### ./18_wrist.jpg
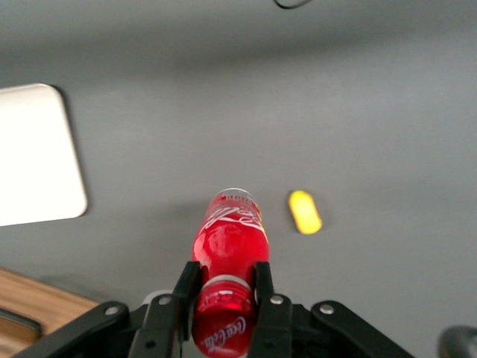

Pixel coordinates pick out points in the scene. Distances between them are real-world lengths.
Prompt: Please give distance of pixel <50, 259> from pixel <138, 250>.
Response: ~7.8 inches

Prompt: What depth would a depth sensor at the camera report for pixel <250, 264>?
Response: ~5.6 inches

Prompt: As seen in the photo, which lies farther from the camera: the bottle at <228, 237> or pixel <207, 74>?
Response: Pixel <207, 74>

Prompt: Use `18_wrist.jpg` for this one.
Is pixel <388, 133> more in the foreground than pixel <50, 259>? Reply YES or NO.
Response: YES

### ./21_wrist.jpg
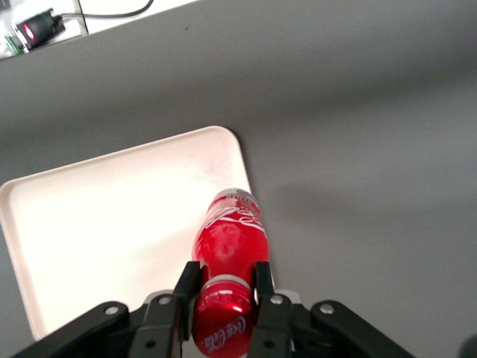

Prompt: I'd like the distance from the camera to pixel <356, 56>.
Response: ~15.2 inches

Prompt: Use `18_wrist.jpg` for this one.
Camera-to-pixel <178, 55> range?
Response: ~20.7 inches

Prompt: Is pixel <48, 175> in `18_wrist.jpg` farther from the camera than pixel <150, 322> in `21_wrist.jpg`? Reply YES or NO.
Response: YES

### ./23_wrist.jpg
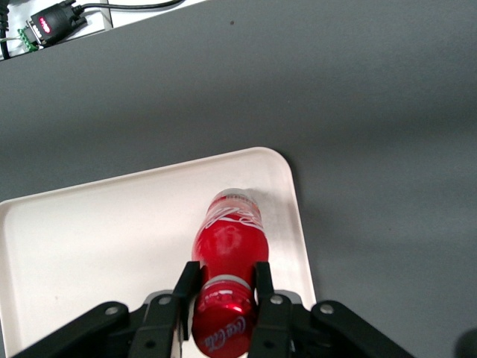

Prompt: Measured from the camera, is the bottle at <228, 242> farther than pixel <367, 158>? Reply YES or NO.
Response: NO

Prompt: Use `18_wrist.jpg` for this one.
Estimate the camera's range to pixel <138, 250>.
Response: ~23.6 inches

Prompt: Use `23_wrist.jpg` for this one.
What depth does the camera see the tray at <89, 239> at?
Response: ~13.1 inches

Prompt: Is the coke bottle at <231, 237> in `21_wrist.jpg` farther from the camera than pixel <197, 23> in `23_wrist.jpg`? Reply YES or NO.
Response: NO

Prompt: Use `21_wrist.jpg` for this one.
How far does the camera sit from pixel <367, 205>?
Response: ~15.5 inches

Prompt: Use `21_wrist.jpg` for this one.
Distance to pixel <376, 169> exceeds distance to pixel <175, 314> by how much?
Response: ~11.3 inches

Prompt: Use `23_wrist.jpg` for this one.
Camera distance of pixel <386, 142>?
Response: ~11.5 inches

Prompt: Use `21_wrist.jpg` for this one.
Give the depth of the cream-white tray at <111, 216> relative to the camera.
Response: ~16.4 inches

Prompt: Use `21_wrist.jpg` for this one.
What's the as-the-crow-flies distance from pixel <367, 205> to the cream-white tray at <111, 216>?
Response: ~14.3 inches

